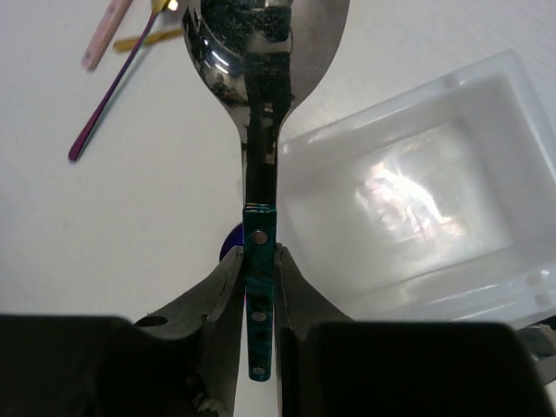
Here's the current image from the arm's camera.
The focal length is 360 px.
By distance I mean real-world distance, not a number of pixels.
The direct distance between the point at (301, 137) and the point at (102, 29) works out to 24.4 cm.
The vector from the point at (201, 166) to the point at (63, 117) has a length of 15.3 cm.
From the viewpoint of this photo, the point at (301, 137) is 21.1 cm away.
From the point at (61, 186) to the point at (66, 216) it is 3.0 cm.
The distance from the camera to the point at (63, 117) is 34.4 cm.
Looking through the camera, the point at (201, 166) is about 30.8 cm away.
